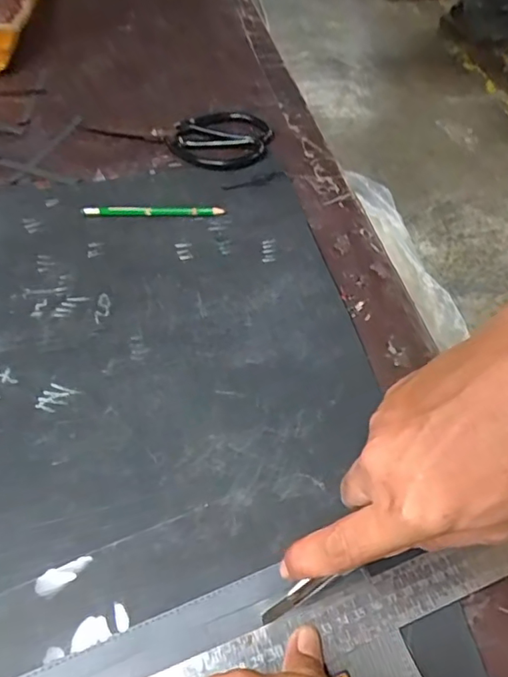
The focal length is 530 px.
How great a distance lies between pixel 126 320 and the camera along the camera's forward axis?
431 millimetres

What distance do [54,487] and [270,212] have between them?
31.7 cm

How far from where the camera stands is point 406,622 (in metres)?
0.286

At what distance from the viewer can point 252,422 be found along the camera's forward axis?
369 millimetres

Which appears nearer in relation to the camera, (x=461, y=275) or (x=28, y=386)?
(x=28, y=386)

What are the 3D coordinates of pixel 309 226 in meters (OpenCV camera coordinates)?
(0.052, -0.105, 0.497)

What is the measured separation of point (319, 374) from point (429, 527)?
18.0 cm

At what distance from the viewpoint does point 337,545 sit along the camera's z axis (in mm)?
251

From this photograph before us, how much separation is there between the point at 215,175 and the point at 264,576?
1.333ft

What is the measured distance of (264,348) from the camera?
406 millimetres

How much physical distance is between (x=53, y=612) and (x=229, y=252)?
30.7 centimetres

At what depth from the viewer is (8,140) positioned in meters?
0.639

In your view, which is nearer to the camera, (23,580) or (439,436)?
(439,436)

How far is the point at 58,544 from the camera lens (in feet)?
1.042

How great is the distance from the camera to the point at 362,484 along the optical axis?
25.5cm

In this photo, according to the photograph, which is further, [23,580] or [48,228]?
[48,228]

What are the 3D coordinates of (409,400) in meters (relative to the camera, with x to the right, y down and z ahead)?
(0.073, 0.029, 0.249)

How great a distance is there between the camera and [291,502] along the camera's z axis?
13.05 inches

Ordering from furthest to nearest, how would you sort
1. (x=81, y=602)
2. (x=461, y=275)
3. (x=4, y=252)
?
(x=461, y=275) > (x=4, y=252) > (x=81, y=602)

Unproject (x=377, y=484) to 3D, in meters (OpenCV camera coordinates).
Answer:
(0.056, 0.066, 0.240)

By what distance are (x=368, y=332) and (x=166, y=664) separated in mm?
263

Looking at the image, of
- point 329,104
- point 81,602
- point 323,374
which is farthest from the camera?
point 329,104

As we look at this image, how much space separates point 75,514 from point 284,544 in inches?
5.14
